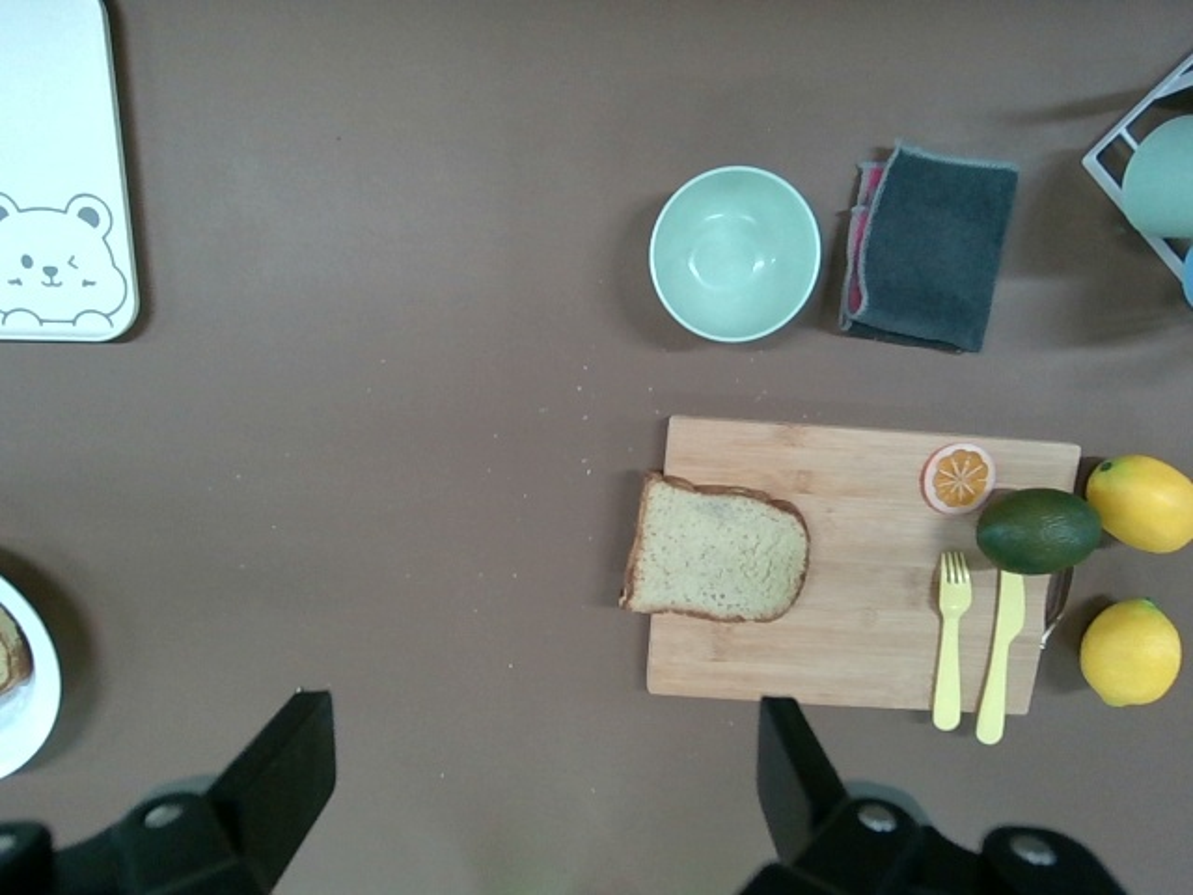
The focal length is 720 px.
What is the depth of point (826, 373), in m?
0.57
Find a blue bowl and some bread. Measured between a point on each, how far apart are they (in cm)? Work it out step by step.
Blue bowl: pixel (735, 241), depth ≈ 53.2 cm
Bread: pixel (718, 554), depth ≈ 56.8 cm
Difference in the image plane ≈ 23.6 cm
Depth difference = 56.8 - 53.2 = 3.6 cm
Distance = sqrt(difference in the image plane^2 + depth difference^2) = sqrt(23.6^2 + 3.6^2) = 23.9 cm
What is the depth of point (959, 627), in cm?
59.3
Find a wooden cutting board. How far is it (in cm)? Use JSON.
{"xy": [854, 642], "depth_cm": 60.0}
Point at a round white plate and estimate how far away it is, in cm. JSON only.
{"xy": [30, 731], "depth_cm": 60.7}
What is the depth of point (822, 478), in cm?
57.3
